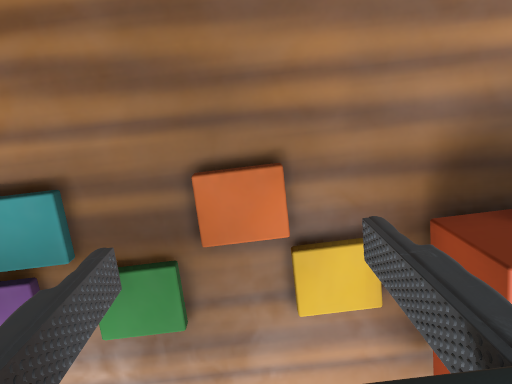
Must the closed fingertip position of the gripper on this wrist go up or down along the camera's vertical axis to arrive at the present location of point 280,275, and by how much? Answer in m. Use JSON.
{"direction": "down", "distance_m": 0.028}

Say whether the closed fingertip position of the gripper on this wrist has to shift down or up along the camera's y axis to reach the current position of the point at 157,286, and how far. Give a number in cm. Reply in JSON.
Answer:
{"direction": "down", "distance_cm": 3.2}

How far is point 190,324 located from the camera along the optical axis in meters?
0.29

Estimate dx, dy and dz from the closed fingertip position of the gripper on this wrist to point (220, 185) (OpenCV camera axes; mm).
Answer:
(-15, -37, 49)

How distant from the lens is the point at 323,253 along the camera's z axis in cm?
26.7

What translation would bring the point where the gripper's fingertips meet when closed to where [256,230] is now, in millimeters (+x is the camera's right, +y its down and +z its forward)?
(8, -7, 56)

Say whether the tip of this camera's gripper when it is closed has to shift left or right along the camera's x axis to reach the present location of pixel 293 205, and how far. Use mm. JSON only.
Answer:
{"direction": "right", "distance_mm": 34}

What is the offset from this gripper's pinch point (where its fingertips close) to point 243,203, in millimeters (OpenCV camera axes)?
(0, -25, 52)

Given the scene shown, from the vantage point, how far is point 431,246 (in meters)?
0.16

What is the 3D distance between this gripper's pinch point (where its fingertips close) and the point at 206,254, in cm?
7.8

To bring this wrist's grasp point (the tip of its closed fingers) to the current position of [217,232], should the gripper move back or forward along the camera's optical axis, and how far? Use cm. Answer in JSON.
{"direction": "forward", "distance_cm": 5.6}

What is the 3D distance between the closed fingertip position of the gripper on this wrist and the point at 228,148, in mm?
84

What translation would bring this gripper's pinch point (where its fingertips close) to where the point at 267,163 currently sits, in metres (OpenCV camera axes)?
(0.016, -0.052, 0.059)

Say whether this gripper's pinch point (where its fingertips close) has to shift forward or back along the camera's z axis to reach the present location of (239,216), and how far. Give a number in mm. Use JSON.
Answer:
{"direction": "forward", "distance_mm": 54}

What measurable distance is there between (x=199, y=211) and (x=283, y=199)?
56 millimetres

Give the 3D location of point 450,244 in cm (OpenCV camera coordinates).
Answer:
(11.4, 3.1, 23.0)

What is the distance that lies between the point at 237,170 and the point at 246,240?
4.8 centimetres

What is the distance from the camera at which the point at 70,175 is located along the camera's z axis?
263 mm

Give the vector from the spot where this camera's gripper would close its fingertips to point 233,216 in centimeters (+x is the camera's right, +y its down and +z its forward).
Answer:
(-0.7, -1.6, 5.4)
